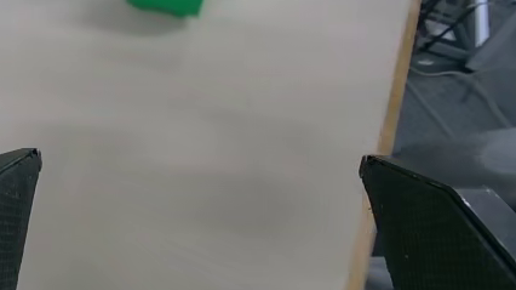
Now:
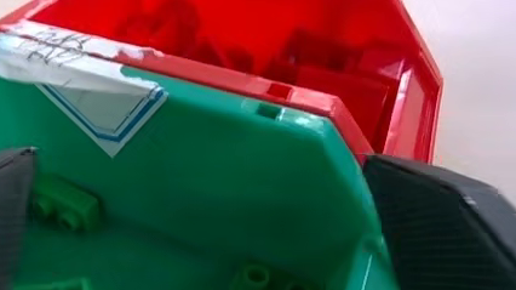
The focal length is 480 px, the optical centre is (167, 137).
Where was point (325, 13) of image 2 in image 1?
out of view
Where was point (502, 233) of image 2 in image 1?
on the gripper
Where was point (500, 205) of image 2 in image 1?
on the gripper
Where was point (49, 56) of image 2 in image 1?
out of view
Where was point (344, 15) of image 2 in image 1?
out of view
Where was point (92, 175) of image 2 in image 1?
out of view
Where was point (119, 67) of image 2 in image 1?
out of view
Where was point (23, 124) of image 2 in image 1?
out of view
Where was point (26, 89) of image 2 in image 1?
out of view
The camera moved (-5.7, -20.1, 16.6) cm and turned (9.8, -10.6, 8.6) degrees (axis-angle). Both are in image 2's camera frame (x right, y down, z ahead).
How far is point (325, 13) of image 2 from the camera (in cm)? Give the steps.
In image 1: out of view, so can't triangulate
Depth ≈ 24.3 cm
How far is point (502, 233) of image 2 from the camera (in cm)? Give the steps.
In image 1: it moves with the camera, so can't triangulate
Depth ≈ 6.5 cm
